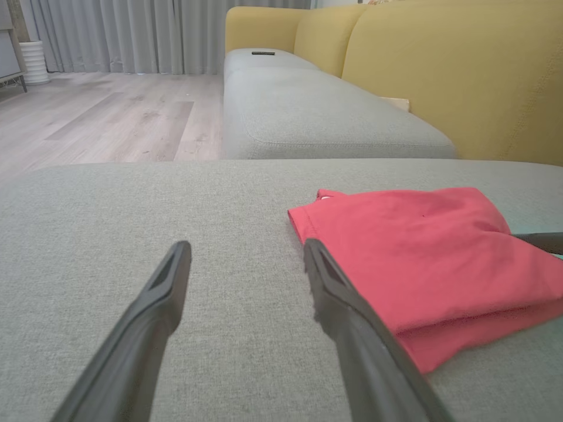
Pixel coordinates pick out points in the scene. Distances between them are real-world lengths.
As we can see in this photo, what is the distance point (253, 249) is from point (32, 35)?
4106mm

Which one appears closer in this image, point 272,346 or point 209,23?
point 272,346

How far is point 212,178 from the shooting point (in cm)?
38.1

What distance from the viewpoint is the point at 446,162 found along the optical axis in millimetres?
532

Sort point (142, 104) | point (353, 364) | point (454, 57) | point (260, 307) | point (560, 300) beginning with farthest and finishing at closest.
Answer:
point (142, 104), point (454, 57), point (560, 300), point (260, 307), point (353, 364)

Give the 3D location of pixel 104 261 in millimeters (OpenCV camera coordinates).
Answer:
(-156, 45, 233)

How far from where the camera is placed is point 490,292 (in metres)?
0.219

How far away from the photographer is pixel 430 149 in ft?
2.422

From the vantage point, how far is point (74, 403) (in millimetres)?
46

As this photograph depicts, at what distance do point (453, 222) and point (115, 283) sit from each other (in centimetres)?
29.8

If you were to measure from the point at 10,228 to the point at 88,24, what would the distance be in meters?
3.836

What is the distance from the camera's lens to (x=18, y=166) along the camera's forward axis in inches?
43.84

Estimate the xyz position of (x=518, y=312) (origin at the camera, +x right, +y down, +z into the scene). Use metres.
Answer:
(0.178, 0.077, 0.228)

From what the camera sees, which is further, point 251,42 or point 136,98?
point 251,42

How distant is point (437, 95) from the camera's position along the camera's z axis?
909 mm

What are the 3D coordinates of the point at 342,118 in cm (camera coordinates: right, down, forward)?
(15.1, -23.4, 75.7)

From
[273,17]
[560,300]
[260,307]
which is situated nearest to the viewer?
[260,307]

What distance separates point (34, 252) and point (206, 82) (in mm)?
3145

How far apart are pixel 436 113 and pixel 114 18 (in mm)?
3555

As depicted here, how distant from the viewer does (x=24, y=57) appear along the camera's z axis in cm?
225.5

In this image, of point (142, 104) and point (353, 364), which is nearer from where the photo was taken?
point (353, 364)

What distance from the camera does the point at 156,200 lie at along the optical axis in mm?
322

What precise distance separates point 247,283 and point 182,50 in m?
3.765
